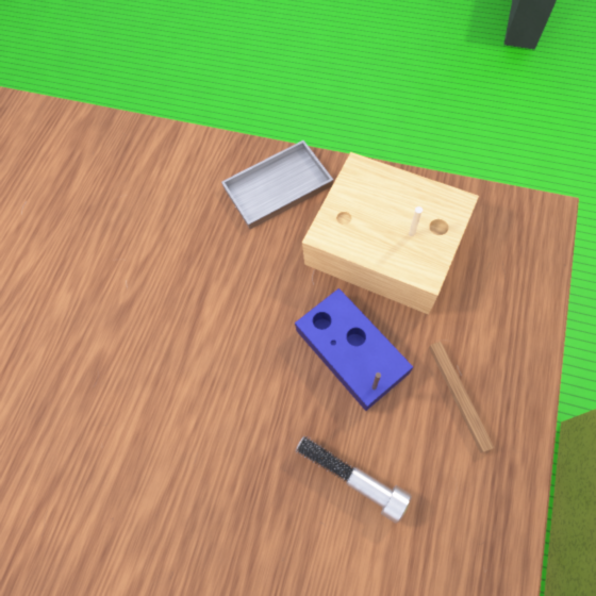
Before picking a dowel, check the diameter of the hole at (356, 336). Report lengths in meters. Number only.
0.017
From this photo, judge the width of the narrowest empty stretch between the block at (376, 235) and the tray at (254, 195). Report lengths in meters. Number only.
0.013
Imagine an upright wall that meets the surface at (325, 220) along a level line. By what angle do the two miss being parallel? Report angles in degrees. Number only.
90
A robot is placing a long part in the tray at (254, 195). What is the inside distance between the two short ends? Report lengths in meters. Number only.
0.094
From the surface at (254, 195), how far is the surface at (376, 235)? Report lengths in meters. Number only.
0.146
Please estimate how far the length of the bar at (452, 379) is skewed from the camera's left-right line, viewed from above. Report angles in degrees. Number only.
70
